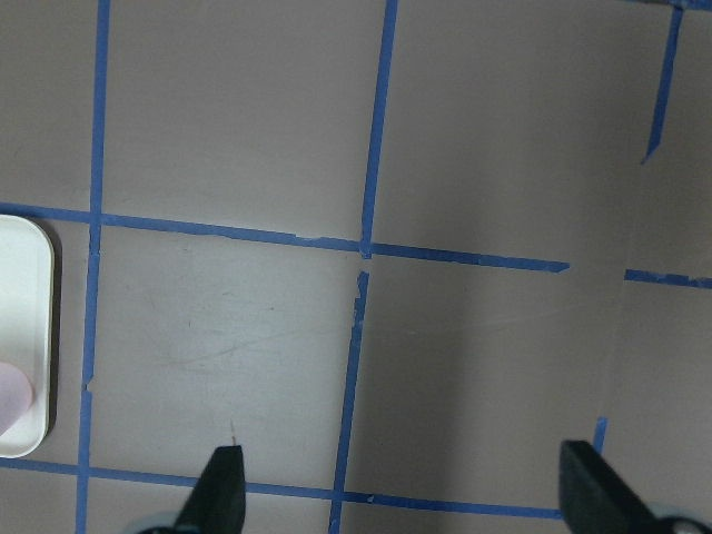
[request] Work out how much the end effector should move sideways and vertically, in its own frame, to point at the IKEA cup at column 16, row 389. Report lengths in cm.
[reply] left by 31.6 cm, down by 8.1 cm
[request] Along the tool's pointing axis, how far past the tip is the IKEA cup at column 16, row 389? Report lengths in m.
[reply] 0.281 m
